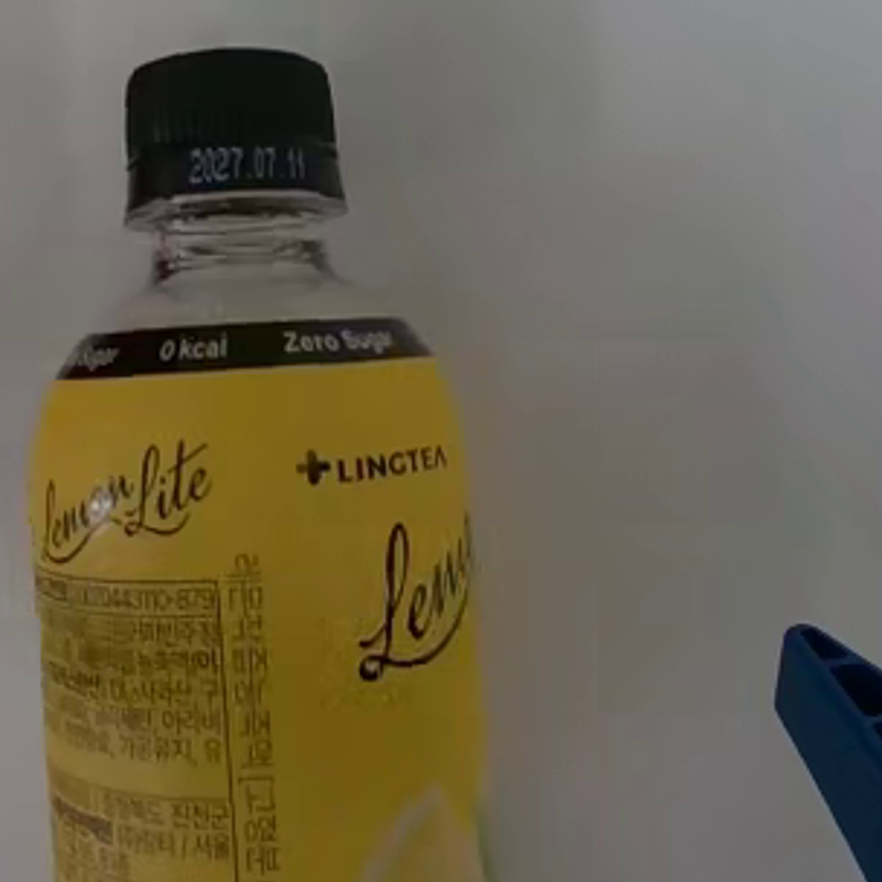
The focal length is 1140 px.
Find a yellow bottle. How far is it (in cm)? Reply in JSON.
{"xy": [294, 747], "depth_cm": 13.6}
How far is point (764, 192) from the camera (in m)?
0.19
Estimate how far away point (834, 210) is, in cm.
19.3
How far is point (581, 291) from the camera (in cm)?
19.7
